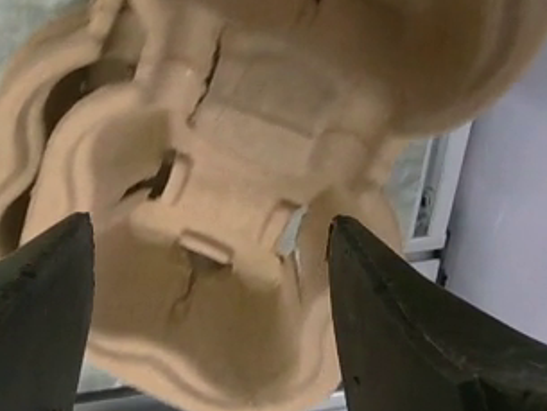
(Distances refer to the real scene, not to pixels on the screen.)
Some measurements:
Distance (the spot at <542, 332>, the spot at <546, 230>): 5.3 centimetres
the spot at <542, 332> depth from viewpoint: 35.2 centimetres
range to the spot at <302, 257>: 22.4 centimetres
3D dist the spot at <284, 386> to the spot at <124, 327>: 5.3 centimetres
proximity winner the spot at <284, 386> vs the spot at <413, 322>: The spot at <413, 322>
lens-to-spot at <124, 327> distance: 22.7 centimetres
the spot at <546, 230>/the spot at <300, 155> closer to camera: The spot at <300, 155>
